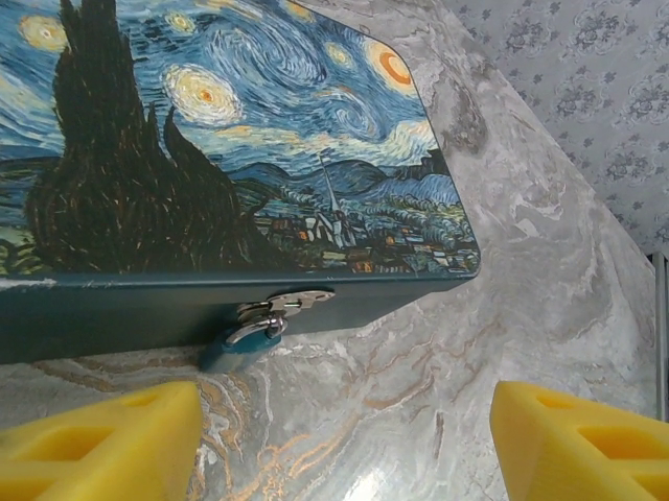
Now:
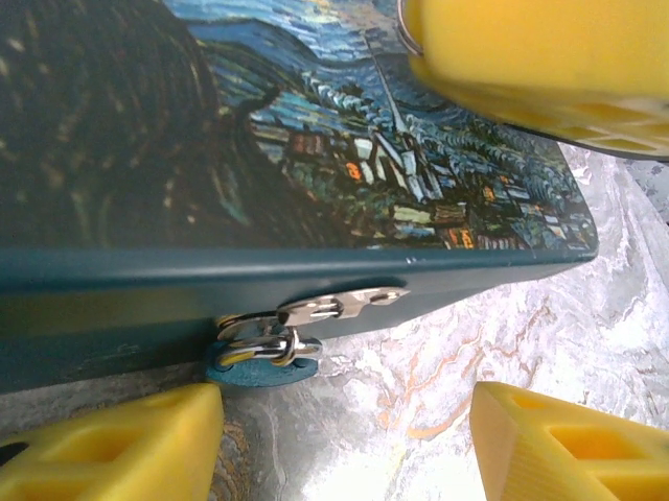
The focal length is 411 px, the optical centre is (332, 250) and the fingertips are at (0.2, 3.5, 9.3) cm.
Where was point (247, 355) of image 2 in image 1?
[248, 331]
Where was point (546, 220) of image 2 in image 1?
[434, 254]
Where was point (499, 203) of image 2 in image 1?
[397, 245]
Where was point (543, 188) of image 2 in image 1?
[437, 234]
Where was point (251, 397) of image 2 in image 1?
[253, 365]
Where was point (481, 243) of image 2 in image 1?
[377, 269]
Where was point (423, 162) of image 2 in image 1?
[346, 226]
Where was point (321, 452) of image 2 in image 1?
[298, 405]
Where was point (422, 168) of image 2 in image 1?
[345, 230]
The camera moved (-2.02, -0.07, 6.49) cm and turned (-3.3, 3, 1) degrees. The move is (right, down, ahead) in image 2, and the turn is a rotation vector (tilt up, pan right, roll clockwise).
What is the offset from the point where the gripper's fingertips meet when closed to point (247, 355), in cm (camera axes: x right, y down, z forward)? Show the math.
Same point in image 1: (248, 331)
Lens distortion: small
With the camera's turn undone = (248, 331) rotated by (3.3, -3, -1) degrees = (227, 309)
Disparity in y = 309 − 355 = -46 px
Pixels from centre = 309 − 250 = 59 px
Depth = (focal length × move down − pixels from centre × move ahead) ÷ disparity = (411 × (-0.07) − 59 × 6.49) ÷ (-46) = (-28.77 − 382.91) ÷ (-46) = -411.68 ÷ (-46) = 8.9 cm
Right of the camera = (x − centre x) × depth ÷ focal length = (247 − 332) × 8.9 ÷ 411 = -1.8 cm
Down from the camera = (y − centre y) × depth ÷ focal length = (355 − 250) × 8.9 ÷ 411 = 2.3 cm
From the fingertips = (right, down, depth) − fingertips = (-1.8, 2.3, 8.9) − (0.2, 3.5, 9.3) = (-2.0, -1.2, -0.4) cm
If I closed now, would that point be between the fingertips? maybe
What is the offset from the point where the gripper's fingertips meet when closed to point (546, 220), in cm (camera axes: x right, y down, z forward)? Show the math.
Same point in image 1: (434, 254)
Lens distortion: small
With the camera's turn undone = (434, 254) rotated by (3.3, -3, -1) degrees = (411, 229)
Disparity in x = 411 − 546 = -135 px
Pixels from centre = 411 − 332 = 79 px
Depth = (focal length × move right − pixels from centre × move ahead) ÷ disparity = (411 × (-2.02) − 79 × 6.49) ÷ (-135) = (-830.22 − 512.71) ÷ (-135) = -1342.93 ÷ (-135) = 9.9 cm
Right of the camera = (x − centre x) × depth ÷ focal length = (546 − 332) × 9.9 ÷ 411 = 5.2 cm
Down from the camera = (y − centre y) × depth ÷ focal length = (220 − 250) × 9.9 ÷ 411 = -0.7 cm
From the fingertips = (right, down, depth) − fingertips = (5.2, -0.7, 9.9) − (0.2, 3.5, 9.3) = (5.0, -4.2, 0.6) cm
If I closed now, would that point be between the fingertips? no
